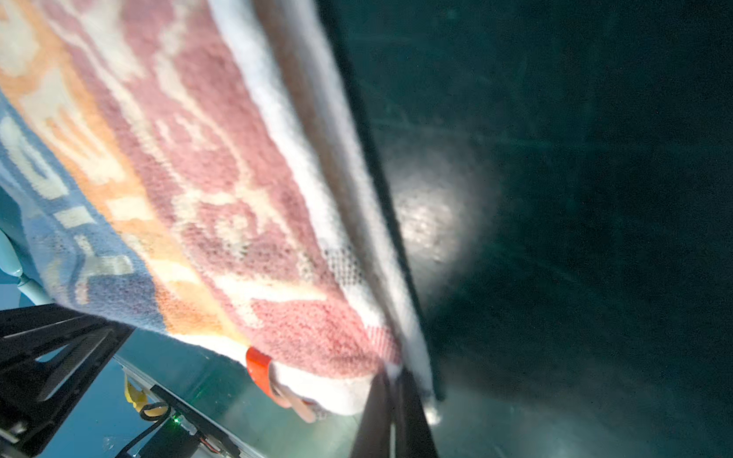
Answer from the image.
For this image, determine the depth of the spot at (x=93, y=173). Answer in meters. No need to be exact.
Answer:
0.11 m.
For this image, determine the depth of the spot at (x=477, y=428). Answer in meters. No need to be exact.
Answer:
0.09 m.
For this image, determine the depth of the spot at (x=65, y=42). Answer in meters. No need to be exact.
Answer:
0.07 m.
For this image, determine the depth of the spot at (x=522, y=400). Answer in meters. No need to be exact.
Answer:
0.07 m.
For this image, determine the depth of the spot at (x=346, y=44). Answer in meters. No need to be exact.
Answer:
0.05 m.
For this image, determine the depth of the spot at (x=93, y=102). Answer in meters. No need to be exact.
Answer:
0.08 m.
